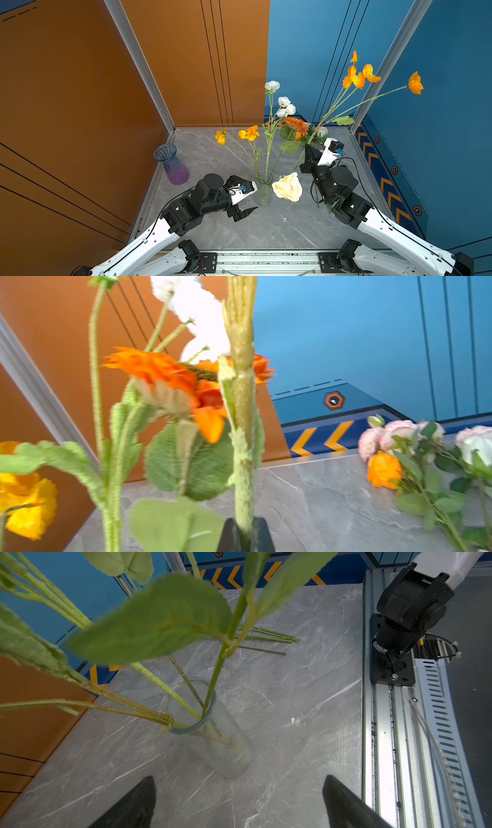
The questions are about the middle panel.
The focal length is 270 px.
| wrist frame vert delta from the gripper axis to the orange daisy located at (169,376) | 0.031 m up |
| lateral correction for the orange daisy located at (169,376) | Left |
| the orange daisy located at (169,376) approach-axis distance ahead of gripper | 0.051 m |
